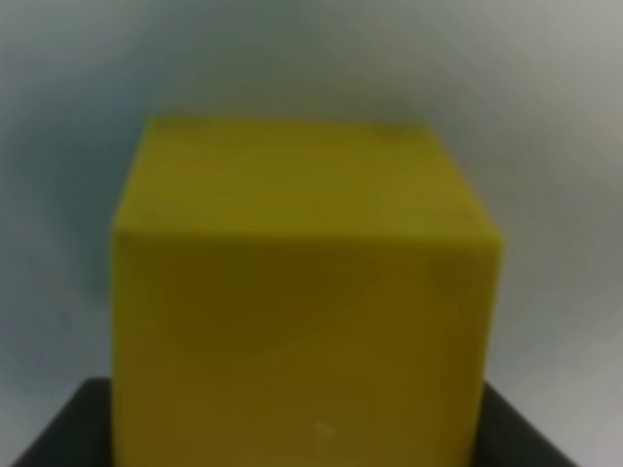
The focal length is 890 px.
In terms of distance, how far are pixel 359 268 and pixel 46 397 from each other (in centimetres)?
7.3

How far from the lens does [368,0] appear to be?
0.408 feet

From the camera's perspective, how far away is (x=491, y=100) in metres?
0.132

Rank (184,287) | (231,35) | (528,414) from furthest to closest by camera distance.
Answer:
(528,414), (231,35), (184,287)

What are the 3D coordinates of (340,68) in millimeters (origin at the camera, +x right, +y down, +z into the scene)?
(4, -24, 128)

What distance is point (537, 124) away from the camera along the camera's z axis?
134 mm

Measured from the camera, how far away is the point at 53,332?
143 mm

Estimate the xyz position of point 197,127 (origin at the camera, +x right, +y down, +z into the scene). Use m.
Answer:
(-0.016, -0.015, 0.127)

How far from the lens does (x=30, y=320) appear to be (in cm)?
14.2

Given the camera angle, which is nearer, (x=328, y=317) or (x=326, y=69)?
(x=328, y=317)

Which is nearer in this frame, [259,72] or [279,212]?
[279,212]

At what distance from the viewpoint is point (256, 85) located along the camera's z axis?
128 millimetres

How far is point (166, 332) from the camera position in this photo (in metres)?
0.098

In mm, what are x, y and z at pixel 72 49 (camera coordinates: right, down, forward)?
(-34, -26, 124)

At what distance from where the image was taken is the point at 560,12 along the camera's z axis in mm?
127

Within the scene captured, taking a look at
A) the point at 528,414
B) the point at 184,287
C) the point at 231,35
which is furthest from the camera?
the point at 528,414

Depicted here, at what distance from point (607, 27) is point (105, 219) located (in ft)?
0.258

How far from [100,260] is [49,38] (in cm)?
3.5

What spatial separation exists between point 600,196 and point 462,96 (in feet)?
0.089

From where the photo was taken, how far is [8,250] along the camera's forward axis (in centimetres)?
13.6

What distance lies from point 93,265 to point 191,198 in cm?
4.2

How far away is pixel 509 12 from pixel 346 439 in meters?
0.064
